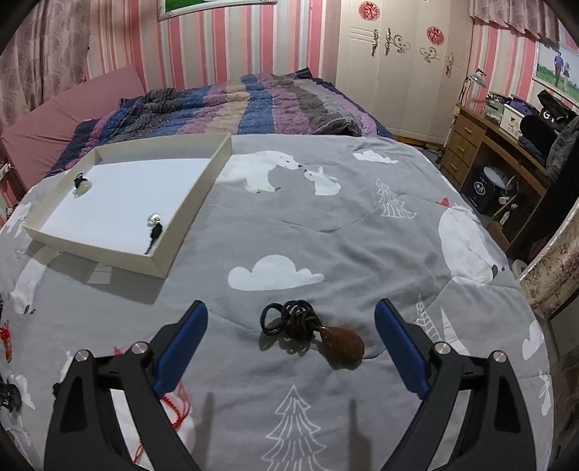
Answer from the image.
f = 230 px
Operator: From this vantage point, how far off is the spot at 252,315?
A) 17.2 cm B) 29.9 cm
Robot: A) 17.2 cm
Operator: What distance is the spot at 133,303 from the camera at?
A) 54.4 cm B) 16.8 cm C) 30.2 cm D) 97.8 cm
Robot: B) 16.8 cm
Operator: Find the real distance, not the image one, between the spot at 377,54 and the spot at 254,318.
A) 131.5 cm B) 242.4 cm
Robot: B) 242.4 cm
Operator: How far is it from the spot at 252,315 over to the spot at 179,54?
A) 299.0 cm B) 212.4 cm C) 420.8 cm
Robot: A) 299.0 cm
Operator: Say the depth of the spot at 377,54.
A) 306.9 cm B) 155.7 cm
Robot: B) 155.7 cm
Operator: distance camera the spot at 254,318
A) 17.0 cm B) 10.5 cm
Robot: A) 17.0 cm
Operator: Tell me the distance from the camera to the spot at 333,247.
A) 5.3 cm B) 2.6 cm C) 22.1 cm D) 10.9 cm
Robot: C) 22.1 cm
Operator: So is the spot at 280,369 further from the camera than 9 cm, would you say?
A) No B) Yes
Robot: B) Yes
